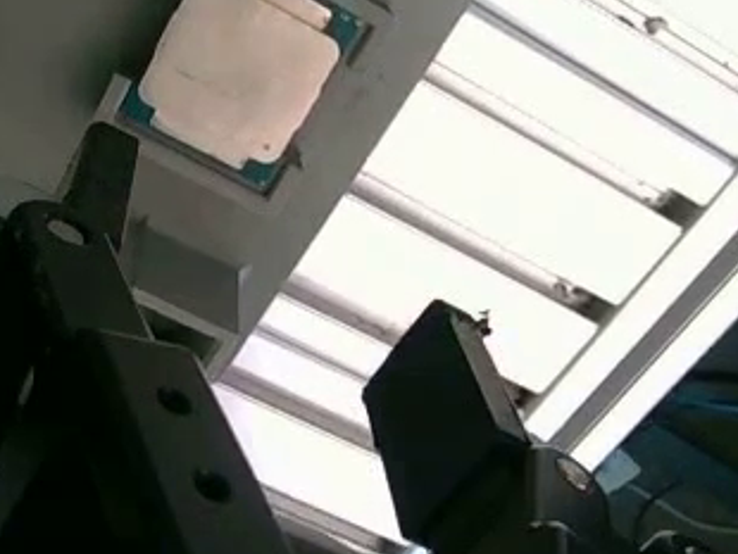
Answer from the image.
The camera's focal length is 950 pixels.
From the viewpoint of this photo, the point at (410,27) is 26 centimetres away.
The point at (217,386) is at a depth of 31 centimetres.
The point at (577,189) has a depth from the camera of 30 centimetres.
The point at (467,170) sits 29 centimetres from the camera.
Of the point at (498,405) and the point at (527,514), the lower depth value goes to the point at (527,514).
